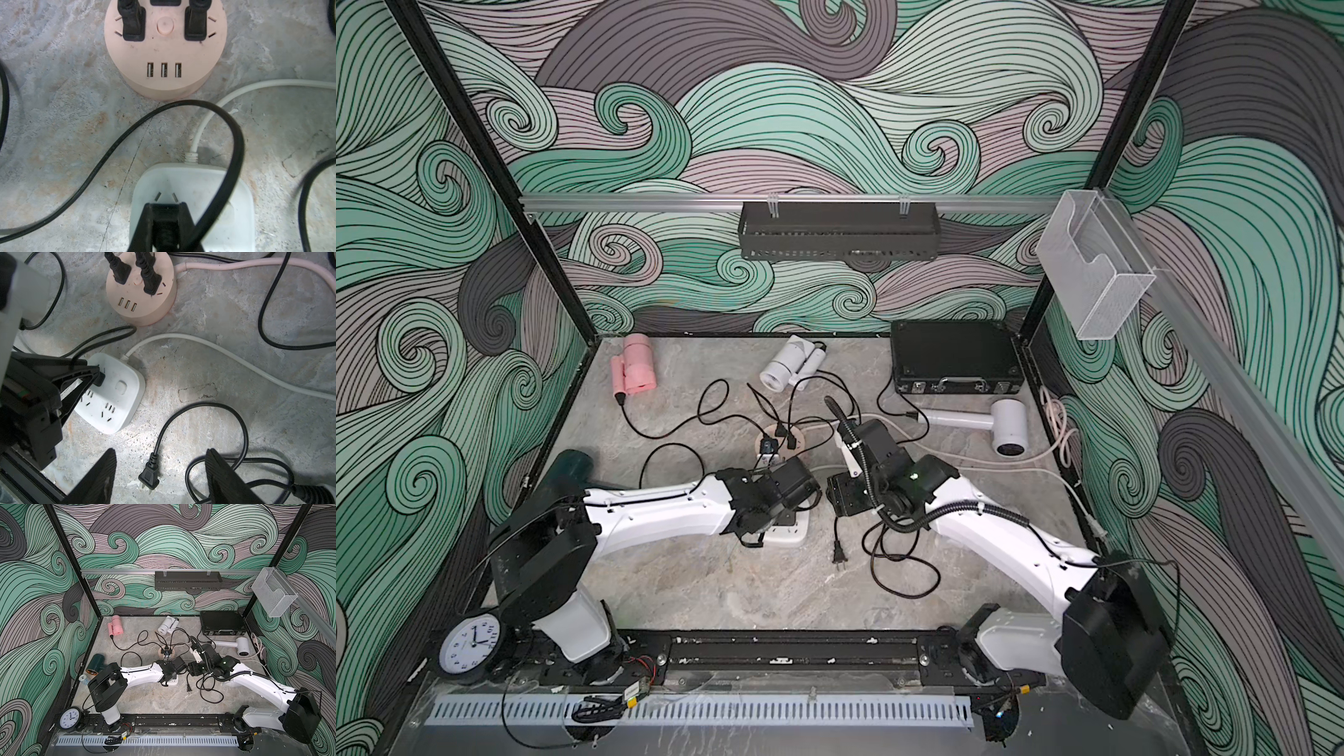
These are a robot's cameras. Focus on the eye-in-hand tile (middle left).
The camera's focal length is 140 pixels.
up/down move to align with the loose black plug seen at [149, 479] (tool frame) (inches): down: 4.7
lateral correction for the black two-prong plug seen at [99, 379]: left
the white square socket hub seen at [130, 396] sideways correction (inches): left: 1.6
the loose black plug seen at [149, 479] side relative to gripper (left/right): left
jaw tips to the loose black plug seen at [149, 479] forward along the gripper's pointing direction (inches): 2.2
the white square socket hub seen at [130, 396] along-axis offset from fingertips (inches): 4.1
